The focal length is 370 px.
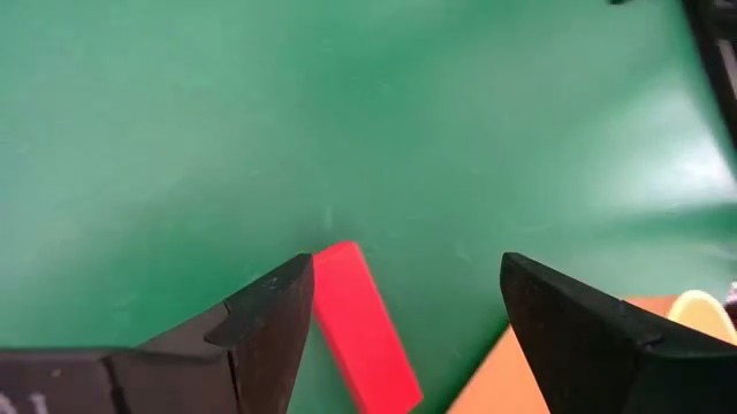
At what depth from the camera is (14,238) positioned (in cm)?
10.5

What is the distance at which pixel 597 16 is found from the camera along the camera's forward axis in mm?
258

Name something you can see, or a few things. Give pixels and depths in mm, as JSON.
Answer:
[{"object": "red bar", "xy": [363, 328], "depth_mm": 149}]

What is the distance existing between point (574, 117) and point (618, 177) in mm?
60

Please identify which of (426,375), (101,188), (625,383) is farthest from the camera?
(426,375)

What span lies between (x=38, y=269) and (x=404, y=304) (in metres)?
0.129

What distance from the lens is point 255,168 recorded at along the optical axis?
139 millimetres

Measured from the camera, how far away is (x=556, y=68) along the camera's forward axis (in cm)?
23.2

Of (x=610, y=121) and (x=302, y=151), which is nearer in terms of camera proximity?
(x=302, y=151)

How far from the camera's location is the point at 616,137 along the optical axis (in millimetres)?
259

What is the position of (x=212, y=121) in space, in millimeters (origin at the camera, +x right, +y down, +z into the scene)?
(-57, -32, 133)

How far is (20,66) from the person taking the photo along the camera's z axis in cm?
10.8

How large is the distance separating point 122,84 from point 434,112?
5.04 inches

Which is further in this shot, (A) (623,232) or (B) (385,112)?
(A) (623,232)

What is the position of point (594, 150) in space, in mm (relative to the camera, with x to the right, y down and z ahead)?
(148, -40, 245)

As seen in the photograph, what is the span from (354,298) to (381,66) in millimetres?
103

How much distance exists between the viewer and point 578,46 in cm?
24.5

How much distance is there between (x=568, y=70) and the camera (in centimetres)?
23.8
